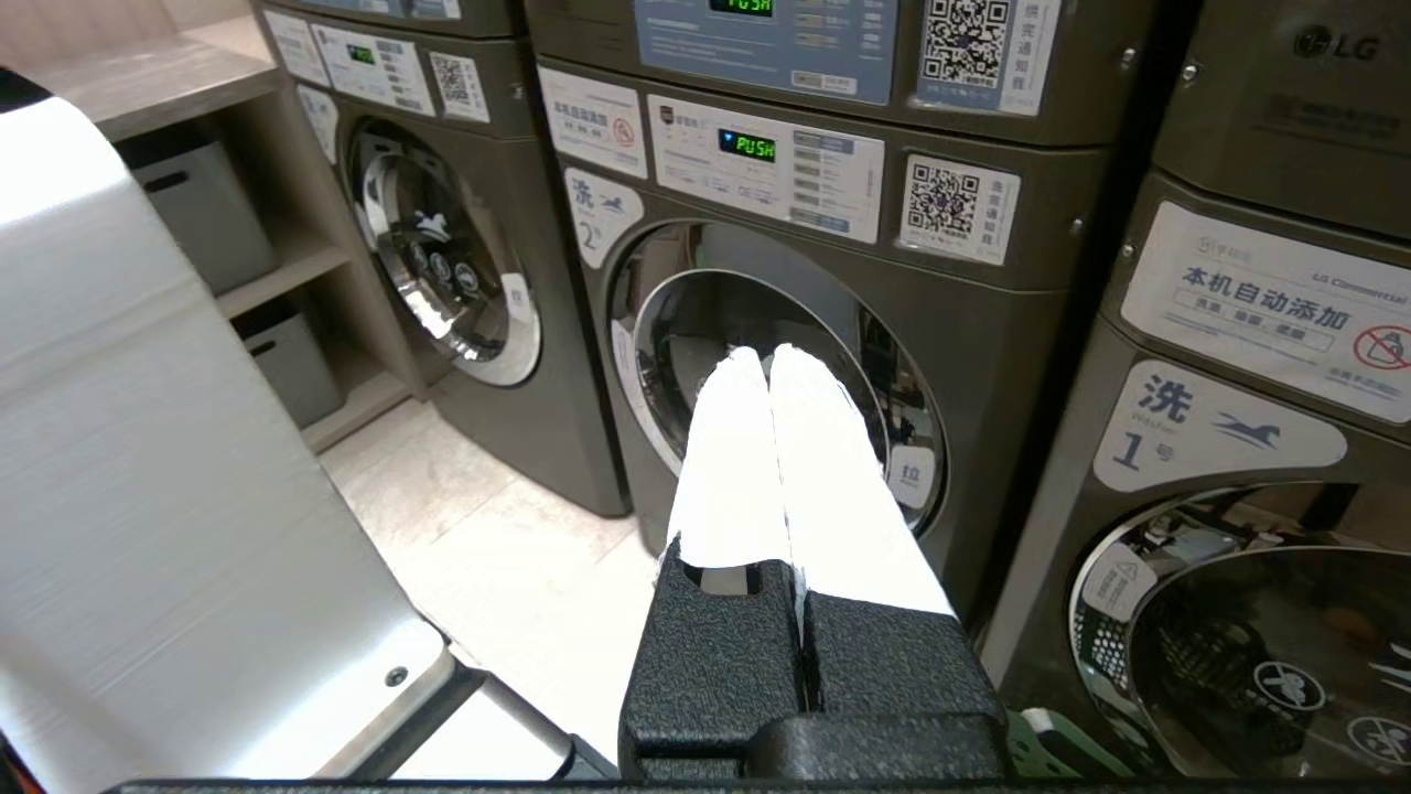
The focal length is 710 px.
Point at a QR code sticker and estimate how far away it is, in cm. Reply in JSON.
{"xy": [948, 42], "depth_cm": 55.6}
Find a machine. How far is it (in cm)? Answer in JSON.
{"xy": [419, 97], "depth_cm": 107.0}
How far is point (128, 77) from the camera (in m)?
1.39
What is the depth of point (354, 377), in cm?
196.2
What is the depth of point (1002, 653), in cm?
95.8
